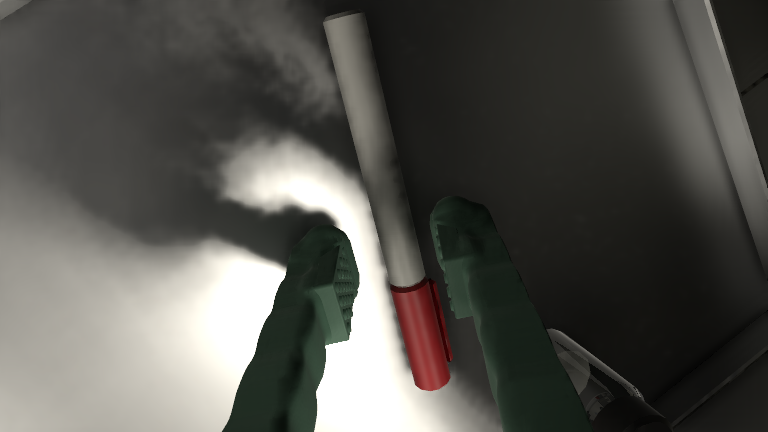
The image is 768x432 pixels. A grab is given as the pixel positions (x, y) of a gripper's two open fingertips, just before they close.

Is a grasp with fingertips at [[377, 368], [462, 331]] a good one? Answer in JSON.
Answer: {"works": false, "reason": "off_balance"}

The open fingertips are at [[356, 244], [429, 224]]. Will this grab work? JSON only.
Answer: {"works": true}

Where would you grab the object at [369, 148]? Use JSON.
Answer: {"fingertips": [[339, 230], [435, 200]]}

